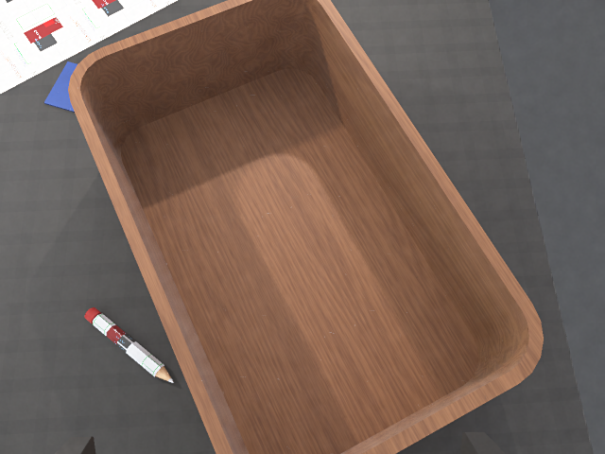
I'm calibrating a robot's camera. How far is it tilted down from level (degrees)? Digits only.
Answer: 69
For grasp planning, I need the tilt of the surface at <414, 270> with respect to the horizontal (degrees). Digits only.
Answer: 0
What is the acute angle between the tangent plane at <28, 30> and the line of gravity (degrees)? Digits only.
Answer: 90
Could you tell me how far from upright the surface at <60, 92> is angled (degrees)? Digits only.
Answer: 90
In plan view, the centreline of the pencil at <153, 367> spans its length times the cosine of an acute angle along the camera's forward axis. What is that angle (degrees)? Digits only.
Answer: 55
